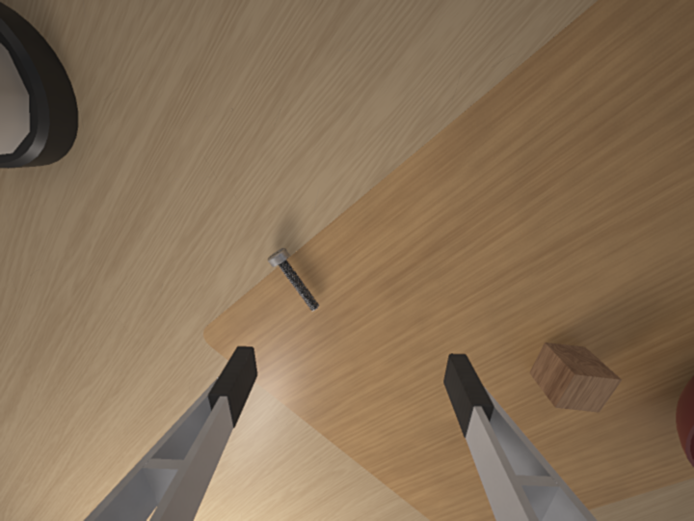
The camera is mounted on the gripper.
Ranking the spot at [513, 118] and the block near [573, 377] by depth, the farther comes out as the block near [573, 377].
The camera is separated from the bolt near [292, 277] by 19 cm.
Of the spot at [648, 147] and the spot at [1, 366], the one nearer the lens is the spot at [648, 147].
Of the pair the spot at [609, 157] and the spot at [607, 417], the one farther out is the spot at [607, 417].
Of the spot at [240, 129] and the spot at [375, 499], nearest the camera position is the spot at [240, 129].
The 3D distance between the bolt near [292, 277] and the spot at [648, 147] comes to 24 cm.
